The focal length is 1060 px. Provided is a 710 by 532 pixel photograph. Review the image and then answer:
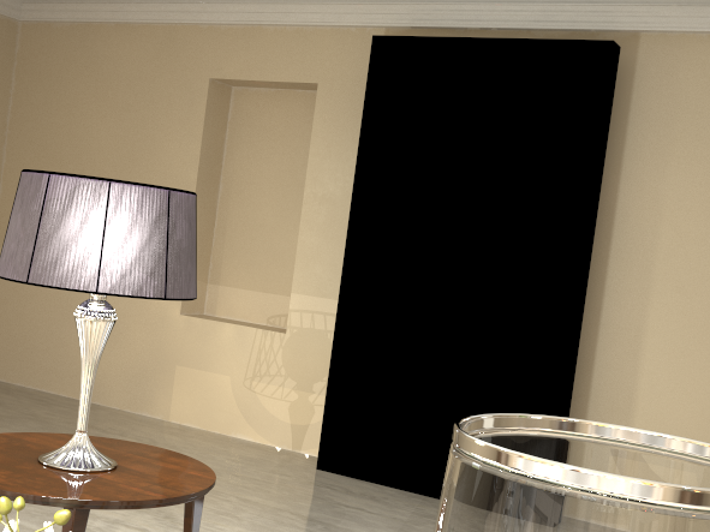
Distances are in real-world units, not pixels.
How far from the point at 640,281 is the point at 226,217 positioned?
2434mm

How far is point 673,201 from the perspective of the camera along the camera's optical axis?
4783 mm

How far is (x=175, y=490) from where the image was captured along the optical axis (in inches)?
94.5

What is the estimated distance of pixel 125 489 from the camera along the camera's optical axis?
7.71ft

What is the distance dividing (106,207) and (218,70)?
373 centimetres

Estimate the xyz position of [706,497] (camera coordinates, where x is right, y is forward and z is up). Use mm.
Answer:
(206, 627, -136)

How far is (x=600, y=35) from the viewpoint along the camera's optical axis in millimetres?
4963

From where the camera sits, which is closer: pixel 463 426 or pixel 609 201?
pixel 463 426

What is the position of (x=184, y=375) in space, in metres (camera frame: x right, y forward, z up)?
(-0.96, 5.93, -0.61)

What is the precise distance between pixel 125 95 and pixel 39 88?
68 cm

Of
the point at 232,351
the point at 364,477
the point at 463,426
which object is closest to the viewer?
the point at 463,426

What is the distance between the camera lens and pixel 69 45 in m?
6.42

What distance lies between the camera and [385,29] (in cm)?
546

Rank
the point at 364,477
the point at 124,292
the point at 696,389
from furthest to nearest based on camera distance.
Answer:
1. the point at 364,477
2. the point at 696,389
3. the point at 124,292

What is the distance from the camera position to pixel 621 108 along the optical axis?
16.1 ft

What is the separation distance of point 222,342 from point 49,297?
129cm

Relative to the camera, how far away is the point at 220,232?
6143 millimetres

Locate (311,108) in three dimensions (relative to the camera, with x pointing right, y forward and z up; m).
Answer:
(-0.24, 5.90, 0.87)

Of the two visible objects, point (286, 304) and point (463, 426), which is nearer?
point (463, 426)

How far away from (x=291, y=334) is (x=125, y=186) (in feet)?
11.0

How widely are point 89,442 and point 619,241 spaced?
9.94 feet

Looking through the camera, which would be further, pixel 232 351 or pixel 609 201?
pixel 232 351

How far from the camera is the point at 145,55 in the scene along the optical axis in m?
6.15
